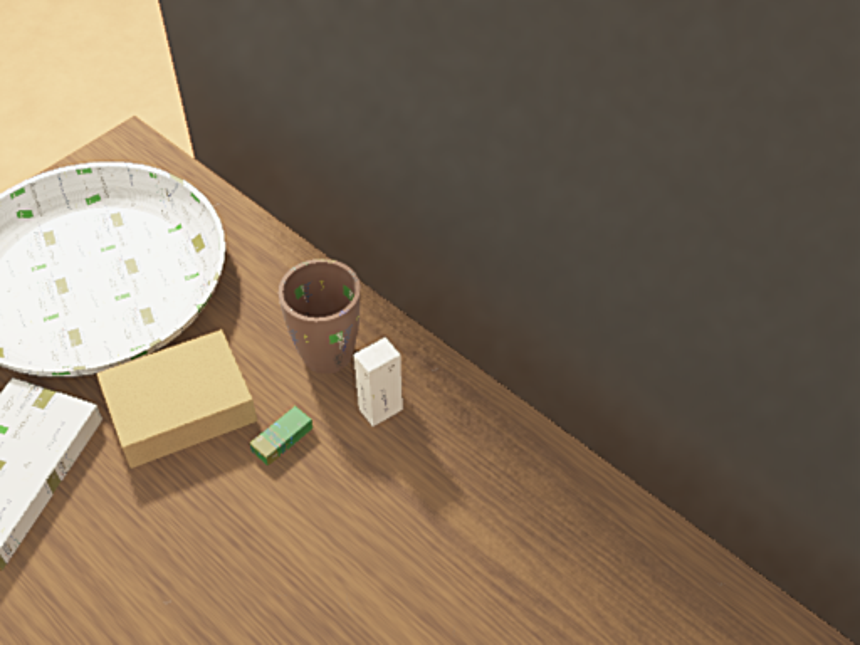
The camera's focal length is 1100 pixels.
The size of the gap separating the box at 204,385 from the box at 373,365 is 87 millimetres.
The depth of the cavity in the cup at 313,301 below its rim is 85 millimetres.
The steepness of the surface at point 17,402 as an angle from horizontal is 0 deg.
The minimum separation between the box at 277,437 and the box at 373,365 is 43 millimetres.
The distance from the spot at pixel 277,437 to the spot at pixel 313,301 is 128 millimetres.
